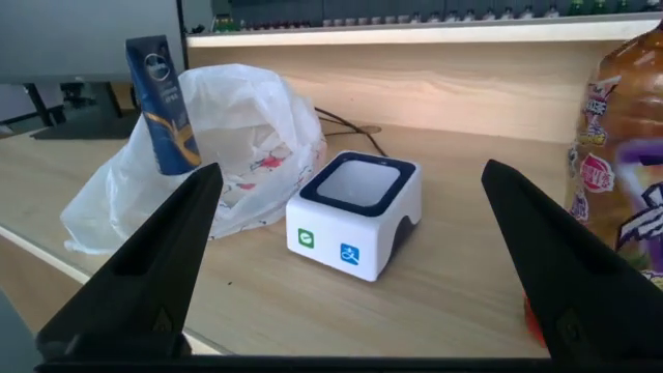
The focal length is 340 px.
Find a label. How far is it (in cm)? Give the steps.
Location: (597, 174)
Edge pixels: (597, 156), (597, 192)
Apparent size = 192 - 156 = 36 px
Physical size ≈ 1.8 cm
Distance from the camera = focal length * physical size / apparent size = 340 * 1.8 / 36 = 17.0 cm
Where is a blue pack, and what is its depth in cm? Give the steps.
Location: (148, 53)
Edge pixels: (143, 37), (181, 173)
Apparent size = sqrt((181 - 143)^2 + (173 - 37)^2) = 141 px
Physical size ≈ 16.8 cm
Distance from the camera = focal length * physical size / apparent size = 340 * 16.8 / 141 = 40.5 cm
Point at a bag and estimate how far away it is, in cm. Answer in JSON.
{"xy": [254, 120], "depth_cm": 55.1}
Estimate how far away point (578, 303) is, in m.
0.076
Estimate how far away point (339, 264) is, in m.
0.300
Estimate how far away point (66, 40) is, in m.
0.760
